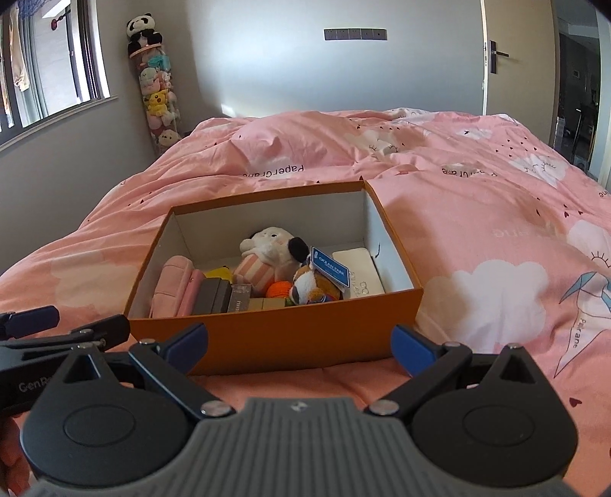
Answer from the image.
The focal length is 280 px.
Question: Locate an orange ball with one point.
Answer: (x=279, y=289)

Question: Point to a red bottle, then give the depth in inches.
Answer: I'd need a view that shows the red bottle, and this one doesn't.

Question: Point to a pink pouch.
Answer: (x=170, y=285)

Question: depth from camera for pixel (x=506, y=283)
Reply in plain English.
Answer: Its depth is about 8.8in.

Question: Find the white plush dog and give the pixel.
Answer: (x=273, y=254)

